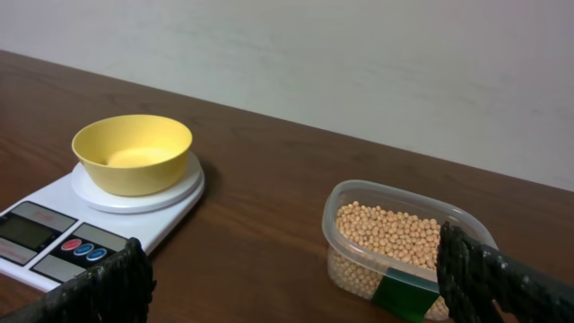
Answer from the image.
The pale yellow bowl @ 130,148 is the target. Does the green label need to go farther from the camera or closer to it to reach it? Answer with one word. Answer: Farther
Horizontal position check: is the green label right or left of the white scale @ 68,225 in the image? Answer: Right
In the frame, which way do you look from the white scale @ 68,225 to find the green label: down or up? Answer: Down
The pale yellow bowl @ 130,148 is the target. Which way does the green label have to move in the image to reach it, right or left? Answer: Left
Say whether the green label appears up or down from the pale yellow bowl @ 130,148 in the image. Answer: Down
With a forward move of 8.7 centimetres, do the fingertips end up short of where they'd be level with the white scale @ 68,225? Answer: Yep
